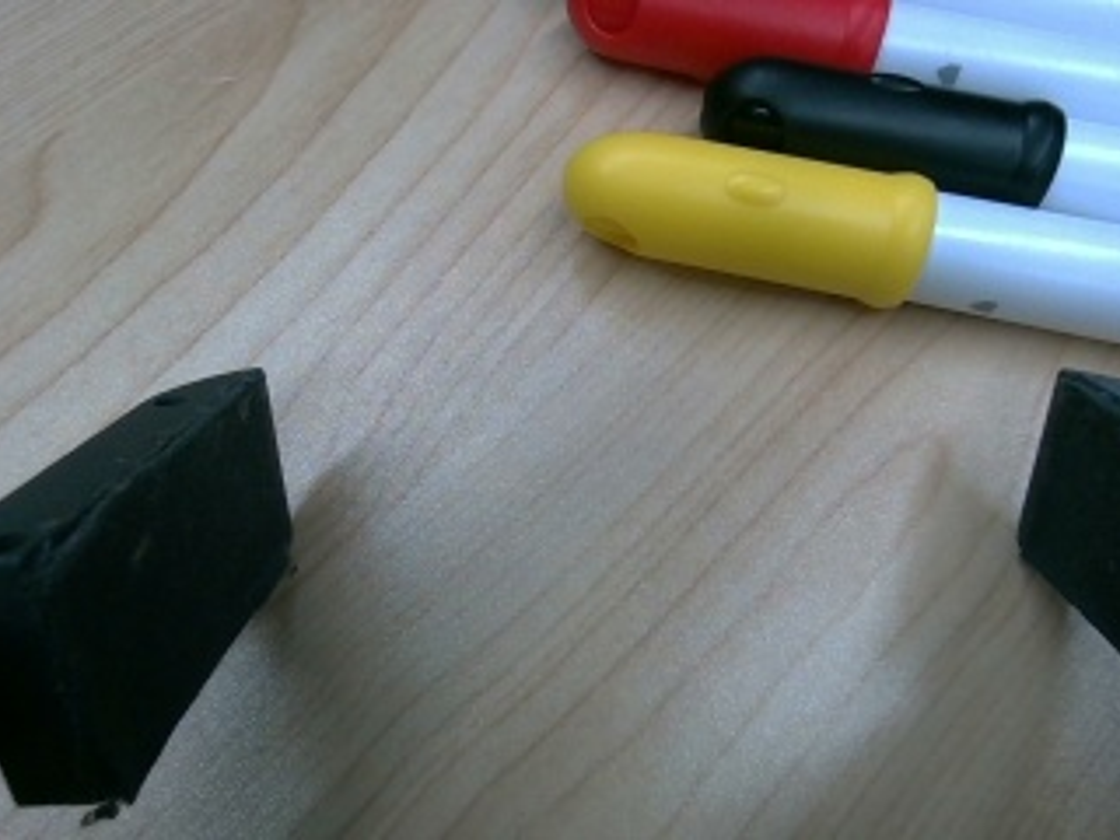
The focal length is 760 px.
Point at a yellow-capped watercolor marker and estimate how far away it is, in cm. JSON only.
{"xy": [831, 229], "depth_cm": 9.4}
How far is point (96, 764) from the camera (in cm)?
5.5
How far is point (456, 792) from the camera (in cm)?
8.3
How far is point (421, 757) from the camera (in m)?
0.084
